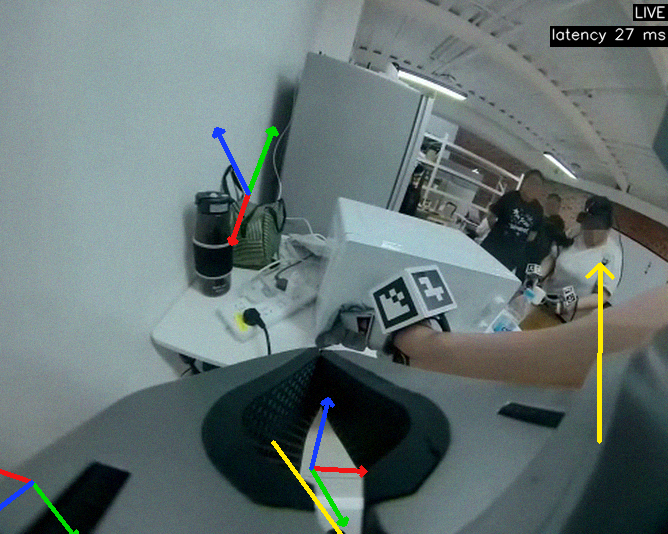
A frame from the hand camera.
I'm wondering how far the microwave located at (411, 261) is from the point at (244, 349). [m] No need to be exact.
approx. 0.37 m
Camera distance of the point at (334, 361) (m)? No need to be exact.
approx. 0.09 m
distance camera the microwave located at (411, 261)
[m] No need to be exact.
approx. 0.38 m
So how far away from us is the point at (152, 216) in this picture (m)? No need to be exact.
approx. 0.27 m
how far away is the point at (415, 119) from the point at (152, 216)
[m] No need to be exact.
approx. 0.93 m
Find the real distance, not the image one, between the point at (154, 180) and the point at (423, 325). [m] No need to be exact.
approx. 0.45 m
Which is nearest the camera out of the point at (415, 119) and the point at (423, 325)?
the point at (423, 325)
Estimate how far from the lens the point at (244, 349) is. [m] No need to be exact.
approx. 0.39 m
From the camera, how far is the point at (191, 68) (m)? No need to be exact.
approx. 0.21 m
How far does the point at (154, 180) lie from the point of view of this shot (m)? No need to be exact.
approx. 0.25 m
